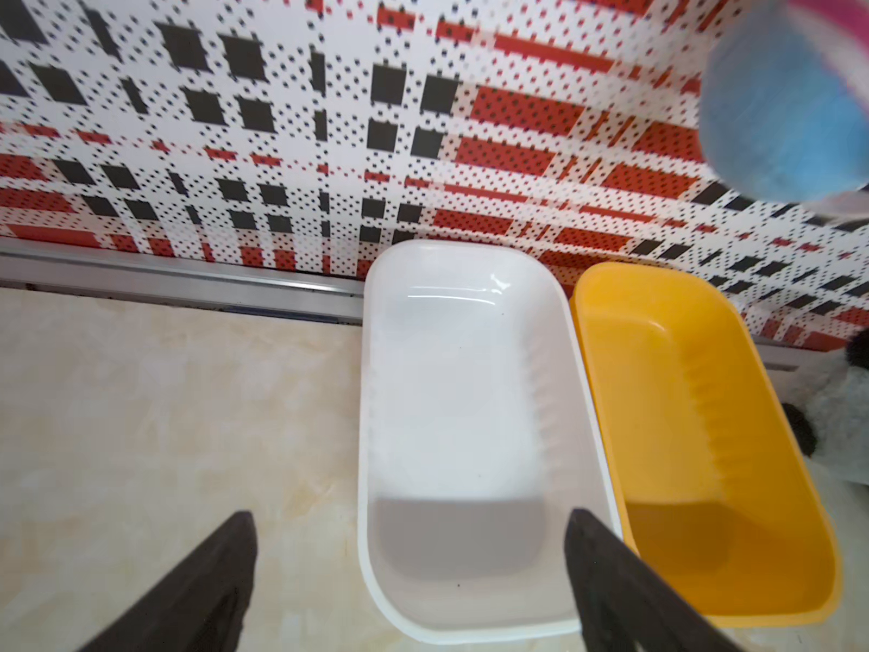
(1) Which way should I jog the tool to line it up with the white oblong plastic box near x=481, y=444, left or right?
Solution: right
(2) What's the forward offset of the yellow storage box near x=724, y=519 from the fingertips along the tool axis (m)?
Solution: 0.141 m
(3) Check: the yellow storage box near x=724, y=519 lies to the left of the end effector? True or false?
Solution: false
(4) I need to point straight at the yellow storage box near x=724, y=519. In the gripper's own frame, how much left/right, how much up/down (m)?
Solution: right by 0.267 m and down by 0.189 m
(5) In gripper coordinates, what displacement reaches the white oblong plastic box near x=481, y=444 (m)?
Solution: right by 0.061 m, down by 0.130 m and forward by 0.161 m
